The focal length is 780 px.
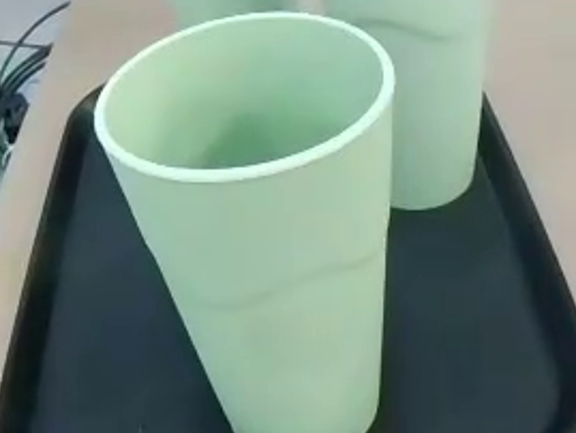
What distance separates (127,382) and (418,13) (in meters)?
0.207

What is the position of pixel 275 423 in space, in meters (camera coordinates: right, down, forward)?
(-0.005, 0.076, 0.278)

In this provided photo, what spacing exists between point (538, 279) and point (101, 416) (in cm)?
21.0

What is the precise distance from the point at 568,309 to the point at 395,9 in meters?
0.150

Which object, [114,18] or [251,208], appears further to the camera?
[114,18]

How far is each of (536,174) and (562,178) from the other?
0.048 ft

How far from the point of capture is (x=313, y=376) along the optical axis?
258 mm

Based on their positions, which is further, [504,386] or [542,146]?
[542,146]

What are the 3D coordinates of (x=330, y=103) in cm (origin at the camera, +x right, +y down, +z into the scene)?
(1.4, -3.7, 25.6)

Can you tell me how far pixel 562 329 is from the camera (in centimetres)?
32.5

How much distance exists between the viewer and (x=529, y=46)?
524 mm

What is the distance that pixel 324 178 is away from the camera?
196 mm

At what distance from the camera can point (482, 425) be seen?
301 mm

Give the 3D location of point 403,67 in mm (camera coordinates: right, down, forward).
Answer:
(51, -67, 342)

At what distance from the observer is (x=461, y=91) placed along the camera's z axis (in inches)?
14.06

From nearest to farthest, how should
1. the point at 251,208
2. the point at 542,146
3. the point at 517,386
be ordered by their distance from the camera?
the point at 251,208 → the point at 517,386 → the point at 542,146

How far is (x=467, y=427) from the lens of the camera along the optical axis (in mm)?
302

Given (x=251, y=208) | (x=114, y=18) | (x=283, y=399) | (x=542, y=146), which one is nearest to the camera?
(x=251, y=208)

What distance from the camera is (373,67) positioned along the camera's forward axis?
0.743 ft

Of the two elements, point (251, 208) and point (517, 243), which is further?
point (517, 243)

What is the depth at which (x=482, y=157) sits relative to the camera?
43.0cm

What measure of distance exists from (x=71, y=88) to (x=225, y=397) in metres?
0.339

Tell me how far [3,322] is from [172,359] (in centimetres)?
10.1
